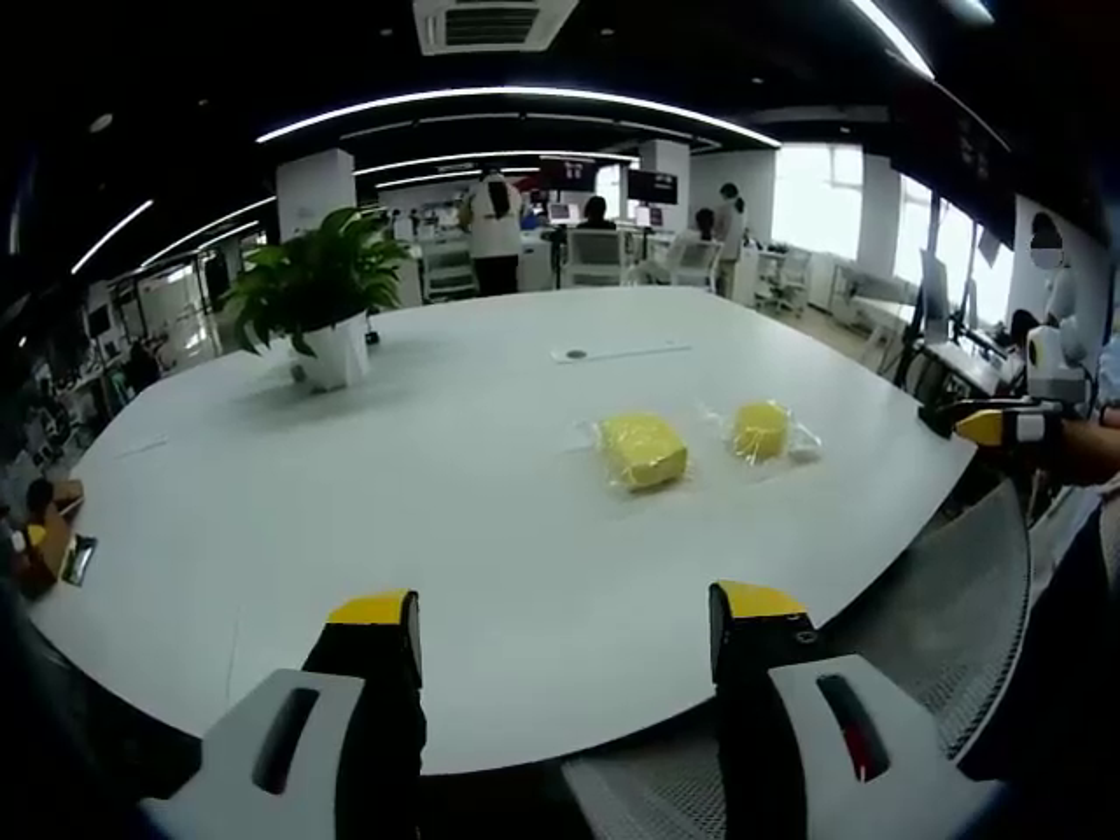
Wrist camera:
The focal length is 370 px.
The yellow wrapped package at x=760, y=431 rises 1.6 inches from the tabletop.
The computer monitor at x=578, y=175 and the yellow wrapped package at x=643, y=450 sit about 143.8 inches from each other.
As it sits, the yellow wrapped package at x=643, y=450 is 1.6 inches tall.
